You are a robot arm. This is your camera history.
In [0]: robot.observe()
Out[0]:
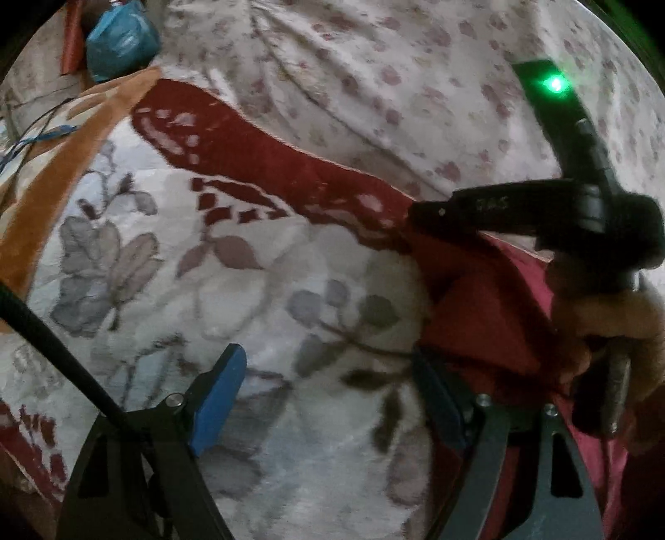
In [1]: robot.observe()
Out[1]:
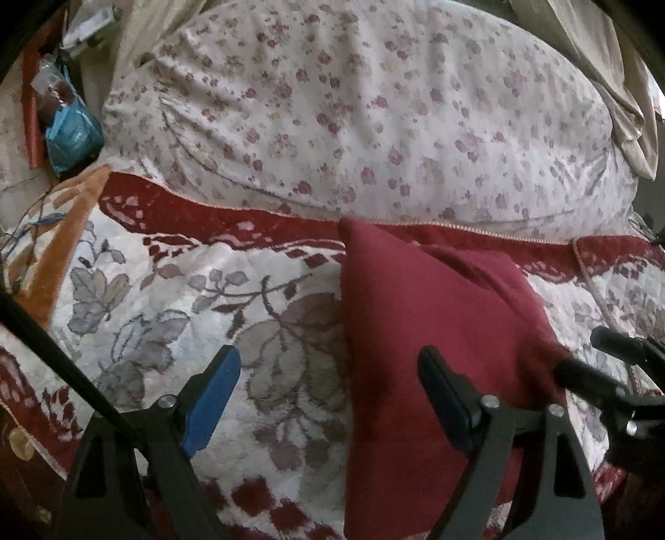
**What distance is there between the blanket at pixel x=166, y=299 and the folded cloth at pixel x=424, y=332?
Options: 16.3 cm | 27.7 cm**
27.7 cm

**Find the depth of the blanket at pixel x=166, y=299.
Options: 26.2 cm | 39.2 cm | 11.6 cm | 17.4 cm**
26.2 cm

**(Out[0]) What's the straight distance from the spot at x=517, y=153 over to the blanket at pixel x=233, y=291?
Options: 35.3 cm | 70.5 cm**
35.3 cm

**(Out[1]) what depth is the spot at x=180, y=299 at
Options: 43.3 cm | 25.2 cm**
25.2 cm

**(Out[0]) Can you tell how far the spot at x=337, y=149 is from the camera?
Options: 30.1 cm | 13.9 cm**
30.1 cm

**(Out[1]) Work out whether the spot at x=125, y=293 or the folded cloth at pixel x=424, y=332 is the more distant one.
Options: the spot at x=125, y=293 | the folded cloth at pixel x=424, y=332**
the spot at x=125, y=293

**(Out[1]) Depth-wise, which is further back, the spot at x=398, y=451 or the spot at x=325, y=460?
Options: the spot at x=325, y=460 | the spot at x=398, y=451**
the spot at x=325, y=460

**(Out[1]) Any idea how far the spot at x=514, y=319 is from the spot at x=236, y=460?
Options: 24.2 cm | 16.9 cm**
24.2 cm

